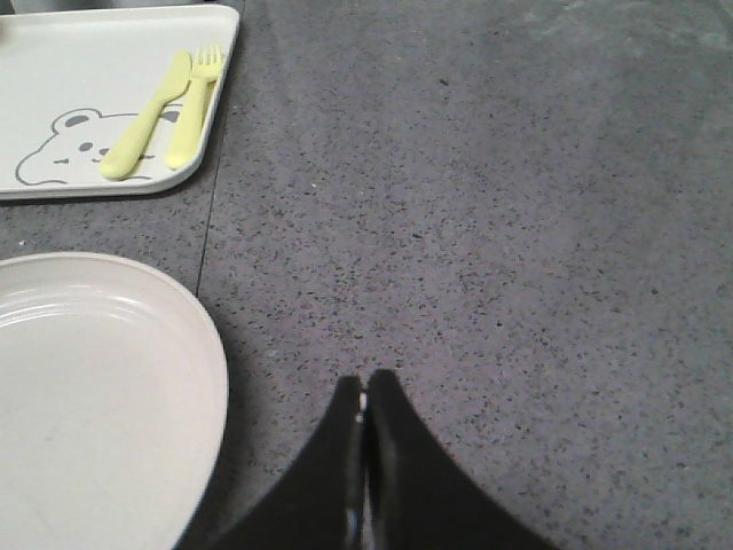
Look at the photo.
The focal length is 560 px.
Input: Checking: how far is pixel (648,185) from my camera right now?
[A] 52cm
[B] 75cm
[C] 25cm
[D] 36cm
Output: [D] 36cm
Input: For pixel (699,72) and pixel (534,482), whose distance to the camera is larger?
[A] pixel (699,72)
[B] pixel (534,482)
Output: [A] pixel (699,72)
Input: 40cm: is pixel (661,241) farther than that from the camera?
[A] No
[B] Yes
Output: [A] No
Input: Depth to pixel (206,99), please.
[A] 43cm
[B] 20cm
Output: [A] 43cm
Input: what's the real distance pixel (206,99) to pixel (648,185)
[A] 31cm
[B] 18cm
Output: [A] 31cm
Input: In this picture, how far from the camera is pixel (281,424)?
[A] 25cm
[B] 54cm
[C] 12cm
[D] 113cm
Output: [A] 25cm
